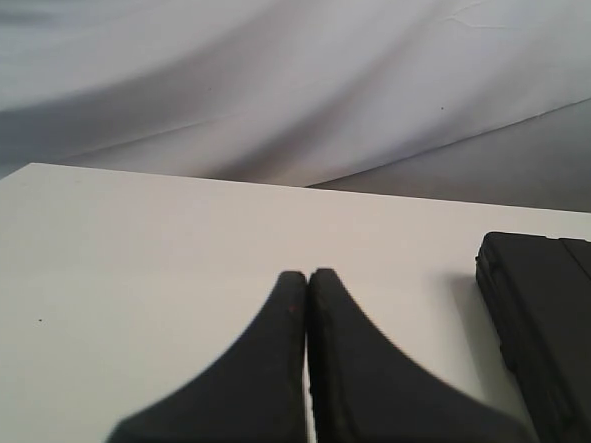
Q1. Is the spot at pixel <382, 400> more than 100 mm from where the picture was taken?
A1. No

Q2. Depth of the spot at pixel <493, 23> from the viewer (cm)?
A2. 78.6

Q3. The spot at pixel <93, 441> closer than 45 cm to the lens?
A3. Yes

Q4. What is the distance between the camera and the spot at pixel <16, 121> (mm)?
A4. 977

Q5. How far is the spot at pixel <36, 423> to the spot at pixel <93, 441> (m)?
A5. 0.044

